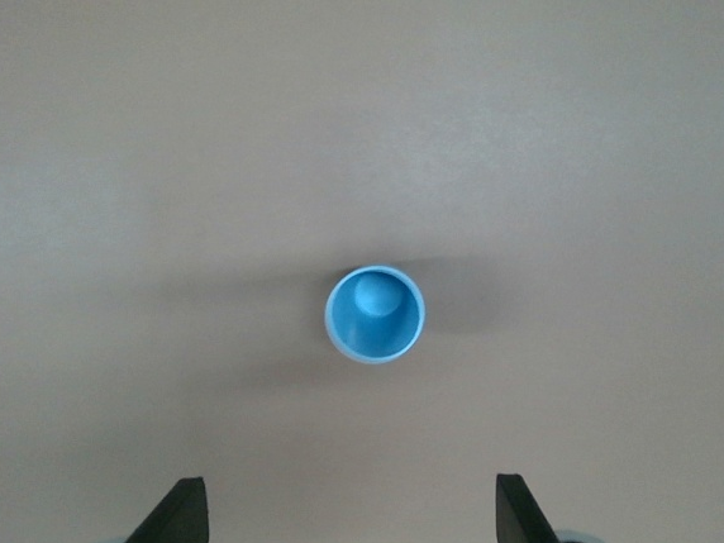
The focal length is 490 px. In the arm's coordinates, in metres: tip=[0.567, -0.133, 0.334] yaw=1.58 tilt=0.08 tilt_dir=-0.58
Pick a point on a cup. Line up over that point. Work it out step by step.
Cup: at (375, 315)
Going straight down, the gripper lands at: (384, 304)
Error right in the picture ~ -0.010 m
Error up in the picture ~ -0.012 m
Picture right, in the arm's axes = (cos(yaw), sin(yaw)) = (cos(1.58), sin(1.58)) = (-0.009, 1.000)
Picture up, in the arm's axes = (-sin(yaw), cos(yaw)) = (-1.000, -0.009)
Move = error right * picture right + error up * picture up = -0.010 * (-0.009, 1.000) + (-0.012) * (-1.000, -0.009) = (0.012, -0.010) m
Goal = tip + move = (0.567, -0.133) + (0.012, -0.010) = (0.579, -0.143) m
Distance to move = sqrt(0.012**2 + (-0.010)**2) = 0.016 m
Lined up before the move (within 0.02 m)? 0.016 < 0.02, so yes
